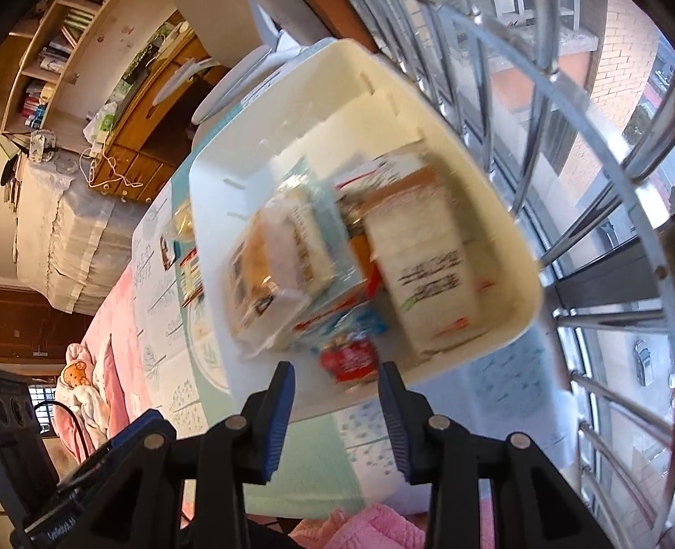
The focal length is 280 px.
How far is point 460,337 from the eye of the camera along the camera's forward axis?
0.190 meters

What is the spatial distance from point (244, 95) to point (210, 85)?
66.1 centimetres

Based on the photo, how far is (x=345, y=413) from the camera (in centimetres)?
25.5

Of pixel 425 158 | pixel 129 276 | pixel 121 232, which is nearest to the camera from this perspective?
pixel 425 158

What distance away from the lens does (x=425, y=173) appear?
179 millimetres

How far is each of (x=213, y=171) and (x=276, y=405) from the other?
0.329 metres

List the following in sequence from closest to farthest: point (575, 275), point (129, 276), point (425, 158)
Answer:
point (425, 158) < point (575, 275) < point (129, 276)

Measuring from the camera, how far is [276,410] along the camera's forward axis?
86 mm

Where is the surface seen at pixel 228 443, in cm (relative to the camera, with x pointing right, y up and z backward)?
(-3.1, -4.8, -6.5)

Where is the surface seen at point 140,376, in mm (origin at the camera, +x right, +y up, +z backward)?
(-690, -340, -749)

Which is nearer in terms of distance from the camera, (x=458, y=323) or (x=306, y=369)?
(x=458, y=323)

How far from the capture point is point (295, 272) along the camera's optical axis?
206 millimetres

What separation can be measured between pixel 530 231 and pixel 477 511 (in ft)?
1.916

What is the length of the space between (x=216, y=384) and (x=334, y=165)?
330 mm

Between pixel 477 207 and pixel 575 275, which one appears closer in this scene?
pixel 477 207

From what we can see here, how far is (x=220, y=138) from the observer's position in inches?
11.49

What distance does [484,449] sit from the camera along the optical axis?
0.215ft

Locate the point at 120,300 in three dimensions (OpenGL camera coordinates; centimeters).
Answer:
(-89.3, -8.7, -89.2)

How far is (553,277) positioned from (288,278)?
1.710 ft

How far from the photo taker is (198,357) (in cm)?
37.9

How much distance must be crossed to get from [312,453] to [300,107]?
1.319 ft

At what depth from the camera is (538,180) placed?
46.3 centimetres

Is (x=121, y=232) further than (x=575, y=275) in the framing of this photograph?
Yes
